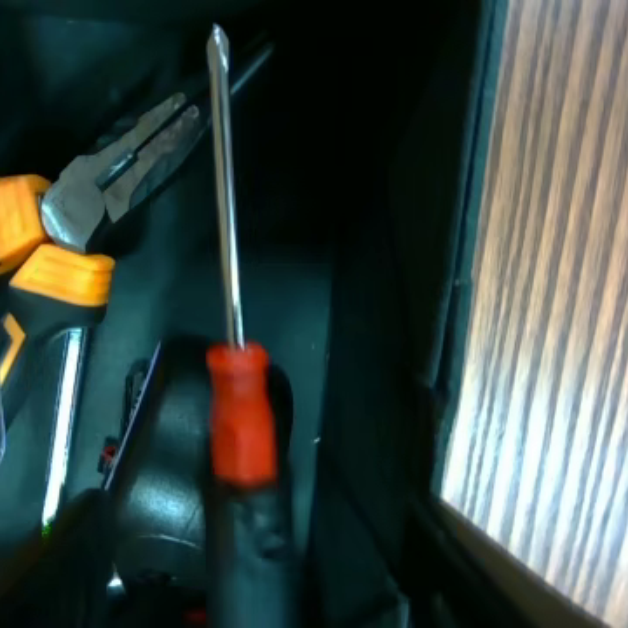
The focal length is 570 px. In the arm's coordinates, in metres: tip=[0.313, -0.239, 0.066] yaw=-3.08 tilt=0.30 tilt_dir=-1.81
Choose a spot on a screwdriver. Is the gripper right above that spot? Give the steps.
Screwdriver: pixel (267, 595)
Where the gripper would land: (251, 486)
Error right in the picture ≈ 0.002 m
Error up in the picture ≈ -0.017 m
Picture right, in the arm's axes = (cos(yaw), sin(yaw)) = (cos(-3.08), sin(-3.08)) = (-0.998, -0.062)
Picture up, in the arm's axes = (-sin(yaw), cos(yaw)) = (0.062, -0.998)
Move = error right × picture right + error up × picture up = 0.002 × (-0.998, -0.062) + (-0.017) × (0.062, -0.998) = (-0.003, 0.017) m
Goal = tip + move = (0.313, -0.239) + (-0.003, 0.017) = (0.310, -0.222) m
Length of the move = √((-0.003)² + 0.017²) = 0.017 m
Lined up (within 0.02 m)? 0.017 < 0.02, so yes
